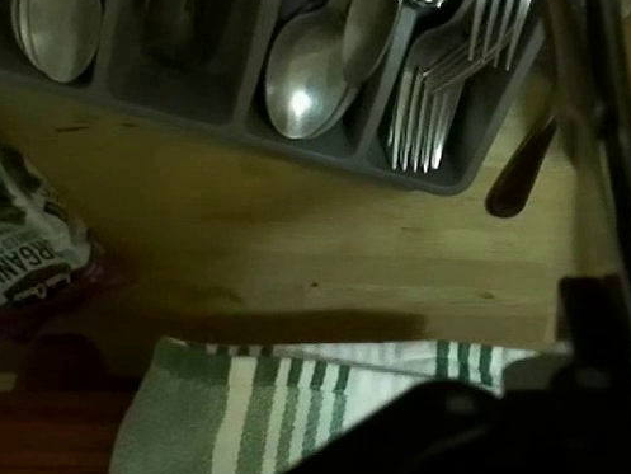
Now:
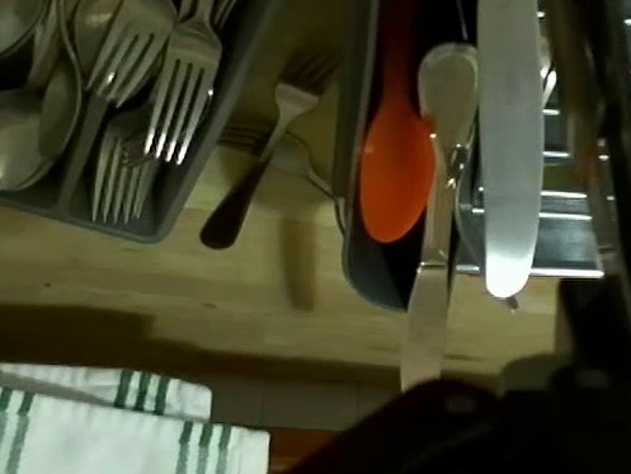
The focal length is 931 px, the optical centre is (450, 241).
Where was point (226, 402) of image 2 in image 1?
hidden
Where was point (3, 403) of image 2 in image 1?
[317, 379]
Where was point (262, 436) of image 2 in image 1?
hidden
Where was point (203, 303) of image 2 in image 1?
[480, 293]
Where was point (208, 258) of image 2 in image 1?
[492, 232]
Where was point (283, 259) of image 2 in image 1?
[574, 227]
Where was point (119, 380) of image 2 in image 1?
[436, 352]
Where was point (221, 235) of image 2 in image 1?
[510, 199]
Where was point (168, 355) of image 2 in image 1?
hidden
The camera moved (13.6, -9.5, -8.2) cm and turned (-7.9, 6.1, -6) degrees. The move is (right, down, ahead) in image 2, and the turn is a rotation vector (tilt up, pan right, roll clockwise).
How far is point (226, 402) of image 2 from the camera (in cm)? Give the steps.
Same point in image 1: hidden, so can't triangulate
Estimated depth ≈ 74.6 cm
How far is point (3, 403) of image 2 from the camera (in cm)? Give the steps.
Same point in image 1: (317, 379)
Lens distortion: small
Without the rotation = (317, 379) rotated by (7.9, -6.1, 6) degrees = (209, 231)
Parallax in x = 209 - 3 = 206 px
Pixels from centre = 209 - 450 = -241 px
Depth = (focal length × move right - pixels from centre × move ahead) / parallax = (931 × 13.6 - (-241) × (-8.2)) / 206 = (12661.6 - 1976.2) / 206 = 10685.4 / 206 = 51.9 cm
